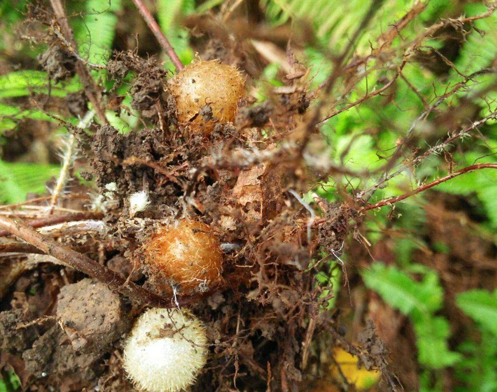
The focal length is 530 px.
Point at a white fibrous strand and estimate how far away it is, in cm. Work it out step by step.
Position in the image: (67, 160)
Edge pixels: (47, 213), (88, 111)
Apparent span = √((88 − 47)² + (213 − 111)²) = 110 px
Physical span ≈ 2.9 cm
Distance from the camera = focal length × physical span / apparent span = 530 × 2.9 / 110 = 14.0 cm
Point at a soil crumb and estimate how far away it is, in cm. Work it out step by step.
Position in the image: (92, 315)
Edge pixels: (72, 284), (110, 347)
Apparent span = √((110 − 72)² + (347 − 284)²) = 74 px
Physical span ≈ 1.7 cm
Distance from the camera = focal length × physical span / apparent span = 530 × 1.7 / 74 = 12.2 cm
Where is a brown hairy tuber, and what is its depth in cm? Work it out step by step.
Position in the image: (184, 256)
Edge pixels: (144, 250), (222, 262)
Apparent span = √((222 − 144)² + (262 − 250)²) = 79 px
Physical span ≈ 1.7 cm
Distance from the camera = focal length × physical span / apparent span = 530 × 1.7 / 79 = 11.4 cm
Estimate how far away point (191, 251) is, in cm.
11.5
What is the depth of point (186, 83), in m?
0.12
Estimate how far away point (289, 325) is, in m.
0.13
